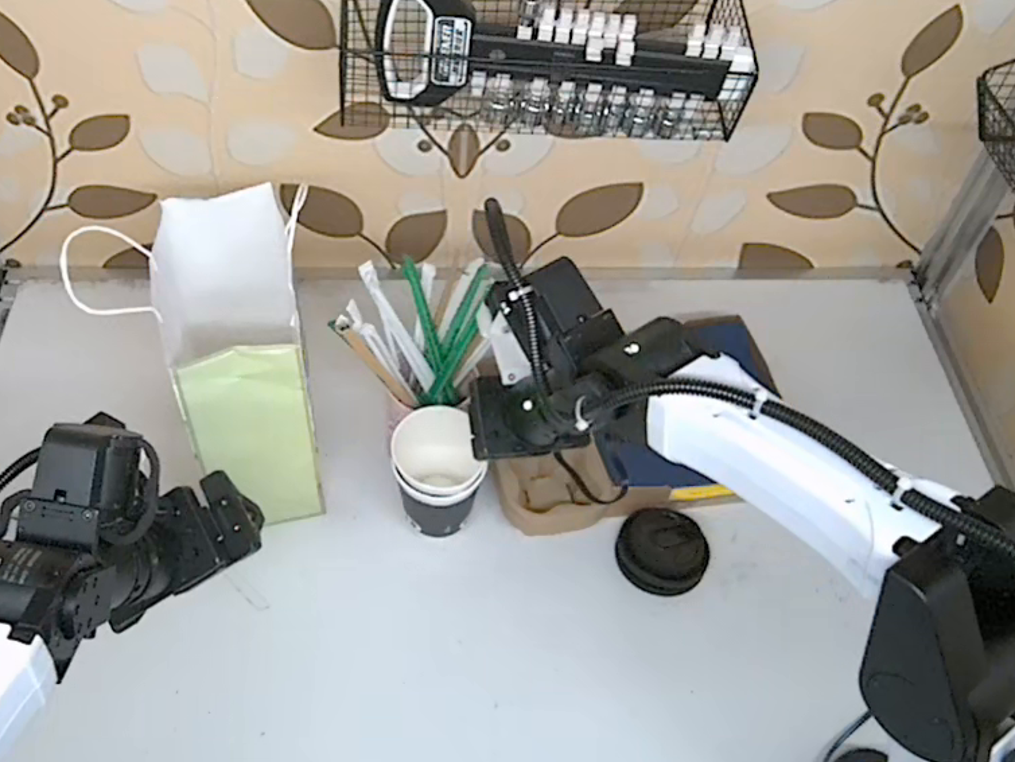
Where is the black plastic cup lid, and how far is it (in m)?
(660, 551), 0.963 m
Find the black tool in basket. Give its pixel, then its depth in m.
(431, 51), 0.861 m
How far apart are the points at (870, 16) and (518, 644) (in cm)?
71.2
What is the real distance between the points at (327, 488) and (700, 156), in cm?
56.4
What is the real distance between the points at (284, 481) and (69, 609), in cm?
43.9
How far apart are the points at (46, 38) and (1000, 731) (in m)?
1.01
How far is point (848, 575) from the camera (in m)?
0.54
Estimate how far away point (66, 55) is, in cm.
103.7
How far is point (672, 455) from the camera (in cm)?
62.4
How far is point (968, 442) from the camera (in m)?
1.07
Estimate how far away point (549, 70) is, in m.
0.85
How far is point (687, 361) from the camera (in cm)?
63.6
